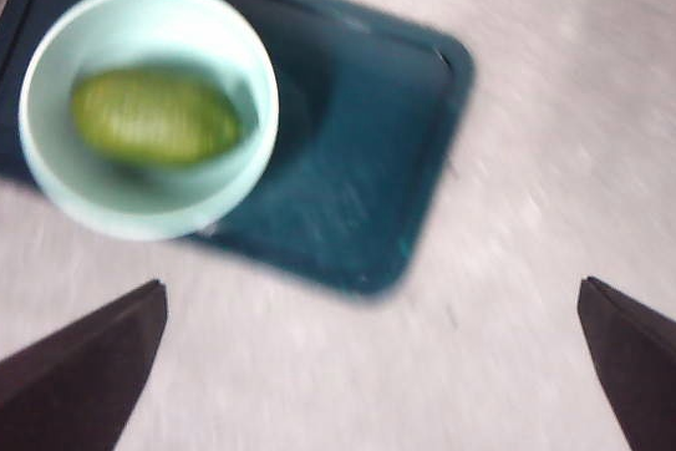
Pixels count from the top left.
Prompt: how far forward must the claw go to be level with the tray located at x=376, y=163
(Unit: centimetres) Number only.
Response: 18.9

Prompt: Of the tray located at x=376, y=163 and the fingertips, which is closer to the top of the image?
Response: the tray located at x=376, y=163

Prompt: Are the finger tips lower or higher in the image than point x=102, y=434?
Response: higher

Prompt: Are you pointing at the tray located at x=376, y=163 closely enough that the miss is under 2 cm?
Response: no

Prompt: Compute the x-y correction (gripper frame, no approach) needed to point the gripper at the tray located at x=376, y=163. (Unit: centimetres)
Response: right 0.2; down 4.3

